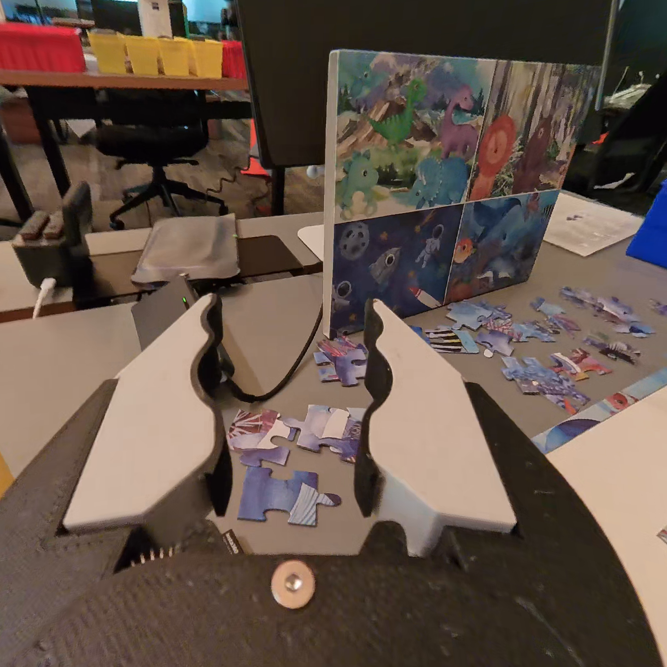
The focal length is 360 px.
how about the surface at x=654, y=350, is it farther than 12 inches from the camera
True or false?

True.

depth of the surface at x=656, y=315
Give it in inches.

18.1 inches.

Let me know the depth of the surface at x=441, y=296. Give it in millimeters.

412 millimeters.

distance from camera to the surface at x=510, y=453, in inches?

3.1 inches.

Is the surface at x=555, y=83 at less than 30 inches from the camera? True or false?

True.

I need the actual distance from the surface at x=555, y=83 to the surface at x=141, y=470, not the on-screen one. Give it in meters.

0.452 meters.

